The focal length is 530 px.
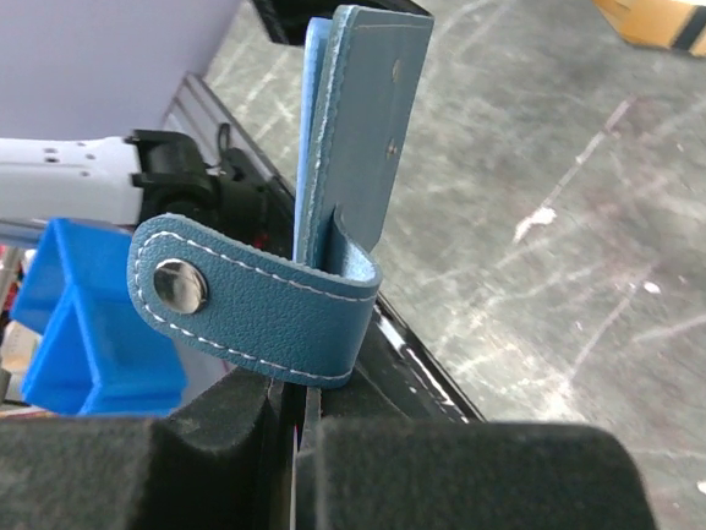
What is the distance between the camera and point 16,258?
3.982 feet

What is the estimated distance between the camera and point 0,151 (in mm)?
393

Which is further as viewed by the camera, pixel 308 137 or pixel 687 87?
pixel 687 87

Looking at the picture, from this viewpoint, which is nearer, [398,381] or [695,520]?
[695,520]

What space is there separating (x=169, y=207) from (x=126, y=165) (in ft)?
0.161

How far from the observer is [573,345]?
33.6 cm

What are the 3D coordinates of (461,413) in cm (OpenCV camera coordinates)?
(7.6, 10.5, 38.1)

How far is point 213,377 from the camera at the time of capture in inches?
23.01

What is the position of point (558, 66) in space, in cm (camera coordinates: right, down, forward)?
(14.1, -13.6, 36.8)

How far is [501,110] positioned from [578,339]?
0.565 feet

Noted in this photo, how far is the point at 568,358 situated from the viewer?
337mm

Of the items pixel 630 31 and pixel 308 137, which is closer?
pixel 308 137

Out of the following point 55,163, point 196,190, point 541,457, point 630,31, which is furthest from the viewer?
point 196,190

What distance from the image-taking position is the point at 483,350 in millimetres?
376

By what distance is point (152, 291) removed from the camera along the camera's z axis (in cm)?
8.4

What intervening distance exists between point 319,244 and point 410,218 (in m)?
0.331

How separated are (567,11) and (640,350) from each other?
0.232m

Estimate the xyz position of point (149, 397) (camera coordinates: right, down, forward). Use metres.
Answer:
(-0.224, 0.145, 0.574)

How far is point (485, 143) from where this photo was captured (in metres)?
0.399

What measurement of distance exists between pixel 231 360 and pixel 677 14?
352mm

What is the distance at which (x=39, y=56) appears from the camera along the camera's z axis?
2.023 ft

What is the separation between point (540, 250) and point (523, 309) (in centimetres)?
4.1

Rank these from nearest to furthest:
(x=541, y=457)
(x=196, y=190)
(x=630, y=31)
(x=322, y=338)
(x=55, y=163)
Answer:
1. (x=541, y=457)
2. (x=322, y=338)
3. (x=630, y=31)
4. (x=55, y=163)
5. (x=196, y=190)
